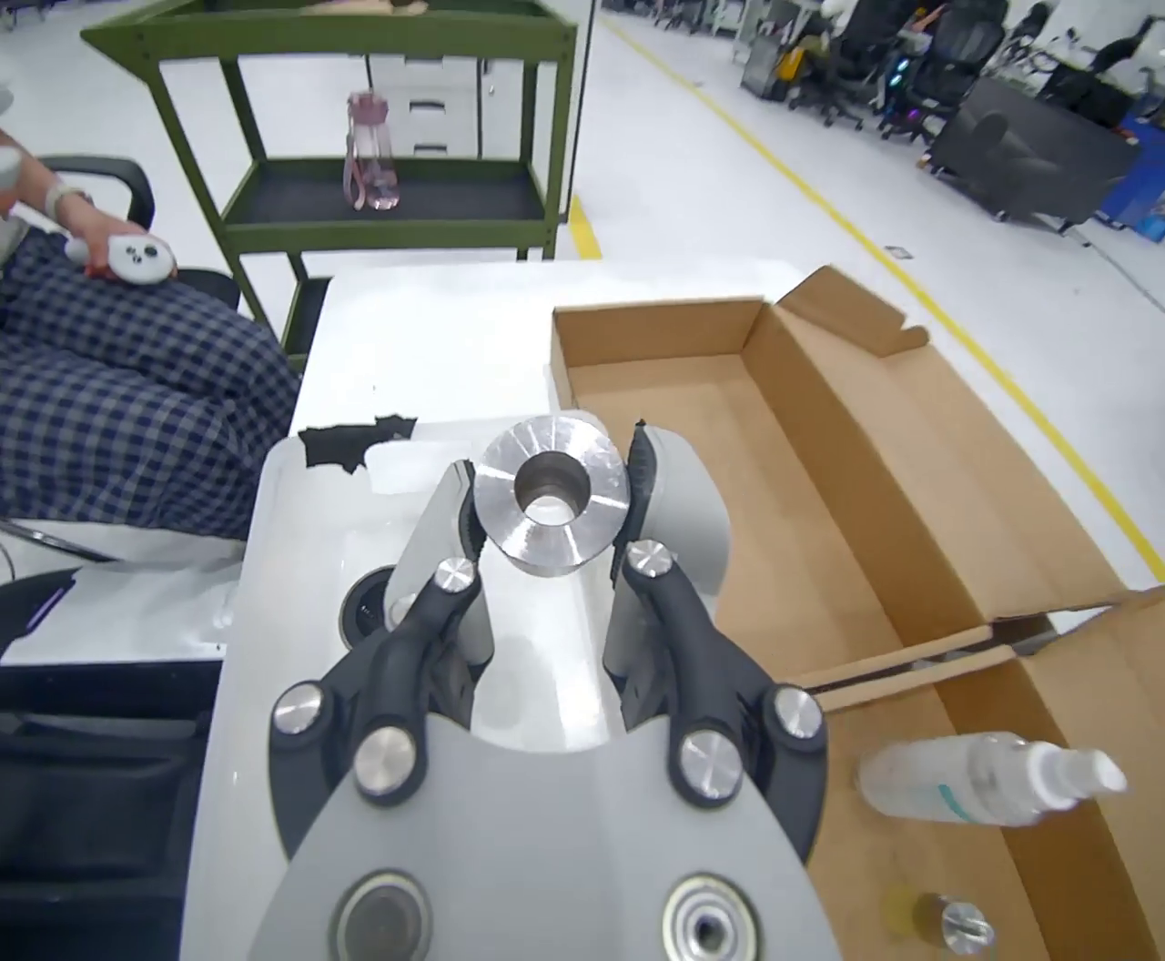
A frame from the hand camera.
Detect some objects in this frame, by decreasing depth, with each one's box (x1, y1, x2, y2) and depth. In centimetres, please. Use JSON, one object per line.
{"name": "black office chair", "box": [786, 0, 912, 130], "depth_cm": 304.2}
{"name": "black office chair", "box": [879, 6, 1006, 143], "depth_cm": 290.7}
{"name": "pink water bottle", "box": [343, 90, 400, 211], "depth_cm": 94.0}
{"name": "green utility cart", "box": [82, 0, 576, 360], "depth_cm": 90.2}
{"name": "black office chair", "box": [40, 156, 240, 309], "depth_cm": 66.4}
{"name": "cardboard box", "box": [552, 268, 1165, 961], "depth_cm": 30.6}

